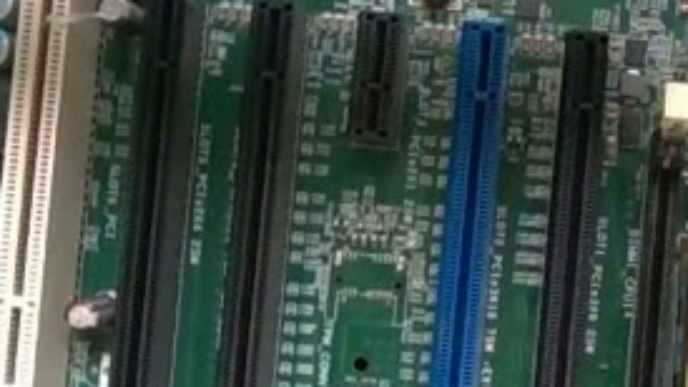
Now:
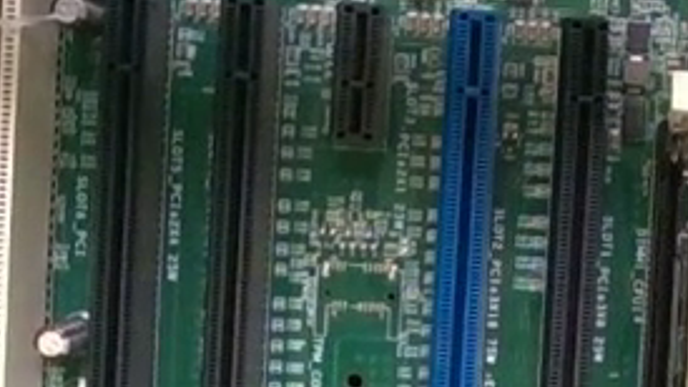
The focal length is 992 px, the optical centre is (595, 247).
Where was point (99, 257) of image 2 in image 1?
[128, 239]
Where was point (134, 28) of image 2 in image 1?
[172, 29]
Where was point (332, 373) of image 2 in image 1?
[340, 355]
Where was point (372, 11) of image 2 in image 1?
[391, 19]
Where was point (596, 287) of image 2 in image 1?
[589, 283]
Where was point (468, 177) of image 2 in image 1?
[474, 175]
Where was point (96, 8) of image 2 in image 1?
[138, 9]
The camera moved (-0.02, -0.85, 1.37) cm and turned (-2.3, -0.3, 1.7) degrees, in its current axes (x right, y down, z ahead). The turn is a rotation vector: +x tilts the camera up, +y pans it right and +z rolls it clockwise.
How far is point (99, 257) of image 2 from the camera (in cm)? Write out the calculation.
In image 1: (128, 239)
Lens distortion: small
Corrected for the turn = (128, 239) rotated by (2.3, 0.3, -1.7) degrees = (133, 213)
Disparity in y = 213 − 257 = -44 px
Pixels from centre = 213 − 247 = -34 px
Depth = (focal length × move down − pixels from centre × move ahead) / disparity = (992 × (-0.85) − (-34) × 1.37) / (-44) = (-843.2 − (-46.58)) / (-44) = -796.62 / (-44) = 18.1 cm
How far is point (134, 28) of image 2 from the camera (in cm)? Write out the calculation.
In image 1: (172, 29)
Lens distortion: small
Corrected for the turn = (172, 29) rotated by (2.3, 0.3, -1.7) degrees = (167, 0)
Disparity in x = 167 − 134 = 33 px
Pixels from centre = 167 − 595 = -428 px
Depth = (focal length × move right − pixels from centre × move ahead) / disparity = (992 × (-0.02) − (-428) × 1.37) / 33 = (-19.84 − (-586.36)) / 33 = 566.52 / 33 = 17.2 cm
